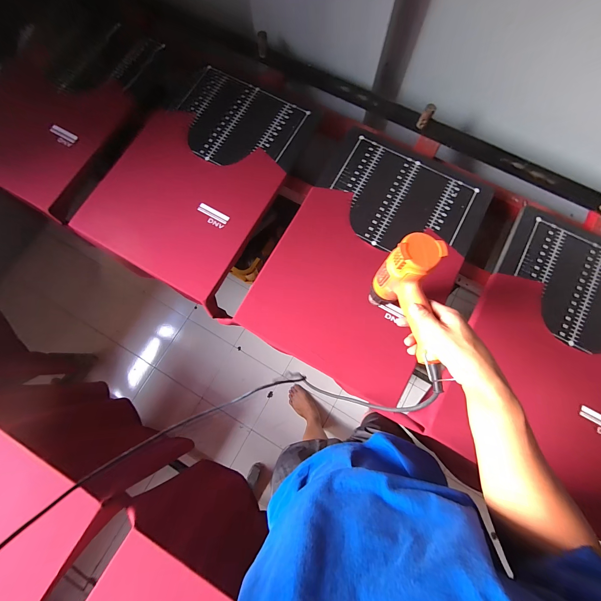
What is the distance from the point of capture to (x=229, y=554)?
1.922 ft

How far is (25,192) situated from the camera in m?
0.692

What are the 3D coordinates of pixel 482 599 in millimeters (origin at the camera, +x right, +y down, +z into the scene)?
(130, 213, 187)

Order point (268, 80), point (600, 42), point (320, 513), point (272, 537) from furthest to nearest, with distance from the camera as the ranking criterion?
point (268, 80), point (600, 42), point (272, 537), point (320, 513)

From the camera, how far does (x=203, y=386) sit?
1465 mm

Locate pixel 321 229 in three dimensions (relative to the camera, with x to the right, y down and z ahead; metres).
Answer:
(0.053, -0.176, 0.652)

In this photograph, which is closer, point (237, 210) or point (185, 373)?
point (237, 210)

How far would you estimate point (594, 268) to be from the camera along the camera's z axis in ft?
2.029

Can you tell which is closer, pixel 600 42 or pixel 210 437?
pixel 600 42

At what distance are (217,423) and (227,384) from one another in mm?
201

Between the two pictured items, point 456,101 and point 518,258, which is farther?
point 456,101

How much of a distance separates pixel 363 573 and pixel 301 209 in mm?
639

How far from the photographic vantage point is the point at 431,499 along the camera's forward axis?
33.6cm

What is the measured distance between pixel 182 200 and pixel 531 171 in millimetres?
880

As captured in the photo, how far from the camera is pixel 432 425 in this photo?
553mm

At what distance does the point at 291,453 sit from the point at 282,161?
2.496 feet

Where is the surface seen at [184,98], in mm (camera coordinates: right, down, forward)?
(-320, -557, 725)

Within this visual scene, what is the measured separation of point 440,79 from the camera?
69.3cm

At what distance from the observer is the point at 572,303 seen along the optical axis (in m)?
0.605

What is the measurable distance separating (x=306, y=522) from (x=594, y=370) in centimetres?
68.4

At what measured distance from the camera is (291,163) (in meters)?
0.713

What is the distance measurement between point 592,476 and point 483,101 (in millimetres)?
909

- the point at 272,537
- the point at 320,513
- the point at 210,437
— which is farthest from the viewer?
the point at 210,437
